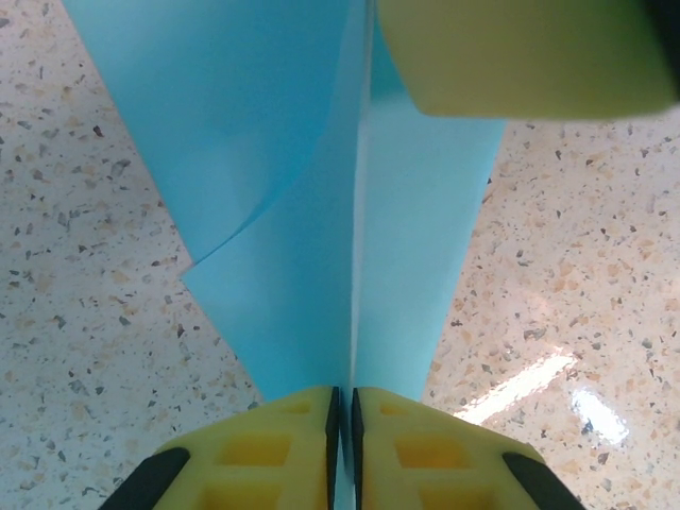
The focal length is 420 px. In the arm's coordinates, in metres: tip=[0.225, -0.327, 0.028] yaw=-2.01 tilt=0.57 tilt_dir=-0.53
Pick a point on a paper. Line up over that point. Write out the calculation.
Paper: at (266, 149)
Where the gripper would land: (345, 404)
Gap right in the picture ≈ -0.022 m
Gap up in the picture ≈ 0.065 m
Picture right, in the arm's axes = (cos(yaw), sin(yaw)) = (cos(-2.01), sin(-2.01)) = (-0.425, -0.905)
Picture up, in the arm's axes = (-sin(yaw), cos(yaw)) = (0.905, -0.425)
Move = gap right * picture right + gap up * picture up = -0.022 * (-0.425, -0.905) + 0.065 * (0.905, -0.425) = (0.068, -0.008) m
Goal = tip + move = (0.225, -0.327) + (0.068, -0.008) = (0.293, -0.335) m
Length of the move = sqrt(0.068^2 + (-0.008)^2) = 0.068 m
Lined up before moving (within 0.02 m)? 0.068 >= 0.02, so no
